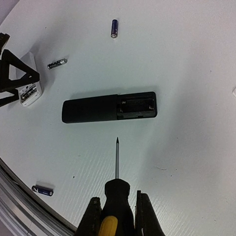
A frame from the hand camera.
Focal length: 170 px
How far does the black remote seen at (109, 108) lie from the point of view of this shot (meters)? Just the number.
0.25

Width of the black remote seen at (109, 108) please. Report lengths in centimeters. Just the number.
4

